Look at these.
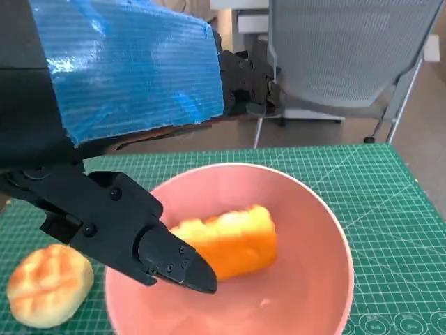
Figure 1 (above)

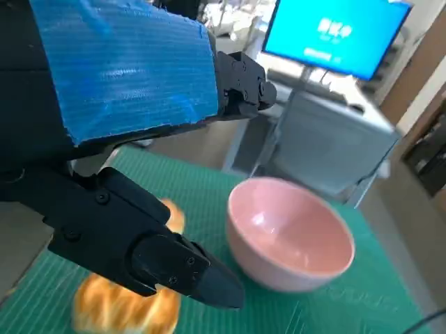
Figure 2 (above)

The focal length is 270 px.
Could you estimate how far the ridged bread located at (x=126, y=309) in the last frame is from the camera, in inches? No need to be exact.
11
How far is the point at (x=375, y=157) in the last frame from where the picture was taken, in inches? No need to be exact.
43
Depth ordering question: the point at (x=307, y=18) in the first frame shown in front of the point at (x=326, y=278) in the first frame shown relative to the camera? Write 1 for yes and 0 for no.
0
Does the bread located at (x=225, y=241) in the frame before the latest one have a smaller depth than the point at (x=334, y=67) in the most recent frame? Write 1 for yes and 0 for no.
1
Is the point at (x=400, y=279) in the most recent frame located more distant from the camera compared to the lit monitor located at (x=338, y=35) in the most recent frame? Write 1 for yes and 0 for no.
0
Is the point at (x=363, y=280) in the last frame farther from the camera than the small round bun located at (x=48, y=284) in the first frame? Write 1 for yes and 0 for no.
1
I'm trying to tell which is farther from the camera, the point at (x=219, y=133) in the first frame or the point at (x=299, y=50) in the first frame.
point at (x=219, y=133) in the first frame
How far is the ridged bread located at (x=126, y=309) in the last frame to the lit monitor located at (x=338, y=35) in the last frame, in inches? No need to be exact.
45
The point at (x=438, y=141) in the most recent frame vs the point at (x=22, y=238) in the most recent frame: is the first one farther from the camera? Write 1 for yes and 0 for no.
1
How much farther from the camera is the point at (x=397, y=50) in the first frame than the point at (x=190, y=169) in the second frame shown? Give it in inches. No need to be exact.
10
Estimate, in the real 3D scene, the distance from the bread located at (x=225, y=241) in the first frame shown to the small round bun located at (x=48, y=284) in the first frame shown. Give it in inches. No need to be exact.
7
